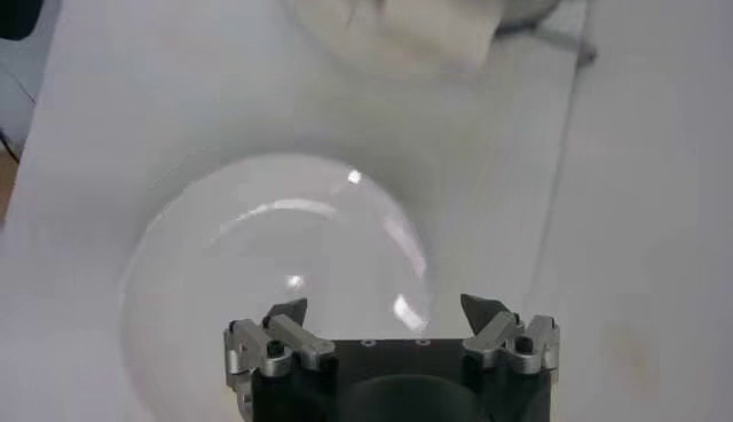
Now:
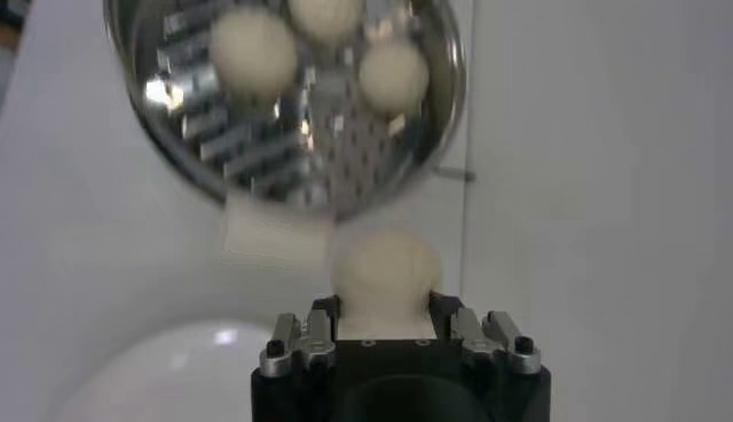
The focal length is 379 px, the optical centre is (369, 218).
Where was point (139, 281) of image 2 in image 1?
[231, 119]
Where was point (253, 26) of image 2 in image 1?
out of view
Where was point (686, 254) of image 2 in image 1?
out of view
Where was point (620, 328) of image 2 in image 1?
[703, 276]
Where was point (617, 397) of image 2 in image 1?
[687, 344]
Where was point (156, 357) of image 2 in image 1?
[244, 201]
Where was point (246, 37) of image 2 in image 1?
out of view
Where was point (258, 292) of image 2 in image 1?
[350, 158]
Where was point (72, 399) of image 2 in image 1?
[158, 228]
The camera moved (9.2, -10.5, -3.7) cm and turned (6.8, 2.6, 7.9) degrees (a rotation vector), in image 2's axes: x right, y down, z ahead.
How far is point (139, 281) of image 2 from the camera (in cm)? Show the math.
Match in image 1: (231, 119)
Lens distortion: small
Without the rotation = (231, 119) rotated by (-6.8, -2.6, -7.9) degrees = (205, 185)
Disparity in y = 185 - 281 = -96 px
Pixels from centre = 185 - 218 = -33 px
Depth = (focal length · move down - pixels from centre · move ahead) / disparity = (379 · (-10.5) - (-33) · (-3.7)) / (-96) = (-3979.5 - 122.1) / (-96) = -4101.6 / (-96) = 42.7 cm
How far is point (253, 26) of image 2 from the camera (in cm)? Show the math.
Match in image 1: out of view, so can't triangulate
Estimated depth ≈ 31.8 cm
